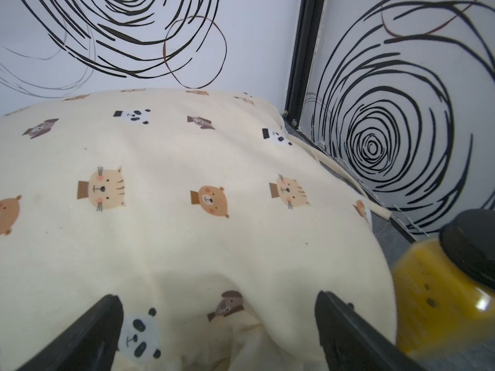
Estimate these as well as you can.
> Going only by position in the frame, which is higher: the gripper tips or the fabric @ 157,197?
The fabric @ 157,197
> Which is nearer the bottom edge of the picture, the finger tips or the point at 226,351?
The point at 226,351
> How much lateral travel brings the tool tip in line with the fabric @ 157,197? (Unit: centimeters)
Left 4.7 centimeters
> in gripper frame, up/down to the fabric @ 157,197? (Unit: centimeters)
Up 1.3 centimeters
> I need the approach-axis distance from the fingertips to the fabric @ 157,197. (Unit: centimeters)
Approximately 6.9 centimeters
